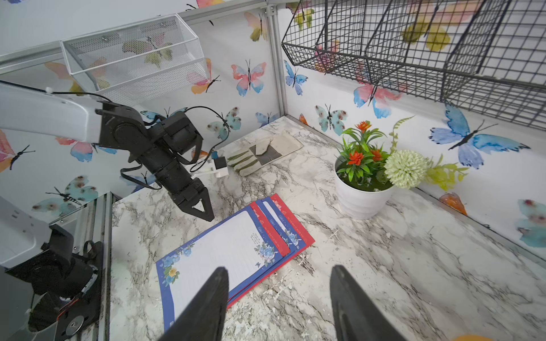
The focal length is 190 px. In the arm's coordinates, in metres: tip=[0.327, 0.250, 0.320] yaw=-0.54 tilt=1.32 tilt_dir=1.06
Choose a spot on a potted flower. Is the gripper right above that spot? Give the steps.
Potted flower: at (370, 169)
Where the gripper would land: below the picture
Offset right in the picture: about 0.163 m
Offset up in the picture: about 0.241 m
Picture right, in the arm's axes = (cos(yaw), sin(yaw)) = (cos(-0.54), sin(-0.54)) = (0.858, -0.514)
Picture up, in the arm's axes = (-sin(yaw), cos(yaw)) = (0.514, 0.858)
Move = offset right * picture right + offset up * picture up = 0.163 * (0.858, -0.514) + 0.241 * (0.514, 0.858) = (0.264, 0.123) m
Goal = tip + move = (0.327, 0.250) + (0.264, 0.123) = (0.591, 0.373) m
Distance to move = sqrt(0.264^2 + 0.123^2) = 0.291 m
Lined up (within 0.02 m)? 0.291 >= 0.02, so no
